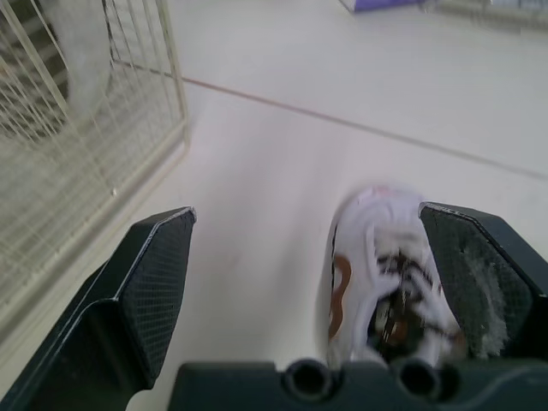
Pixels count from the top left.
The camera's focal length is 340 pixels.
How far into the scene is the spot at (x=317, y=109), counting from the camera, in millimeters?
346 millimeters
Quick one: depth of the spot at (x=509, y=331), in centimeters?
6.3 centimeters
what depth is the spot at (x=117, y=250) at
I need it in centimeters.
7.0 centimeters
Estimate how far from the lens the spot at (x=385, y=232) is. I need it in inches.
8.7 inches
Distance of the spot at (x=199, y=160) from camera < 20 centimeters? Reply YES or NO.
NO
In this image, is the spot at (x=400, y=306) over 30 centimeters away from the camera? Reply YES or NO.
NO
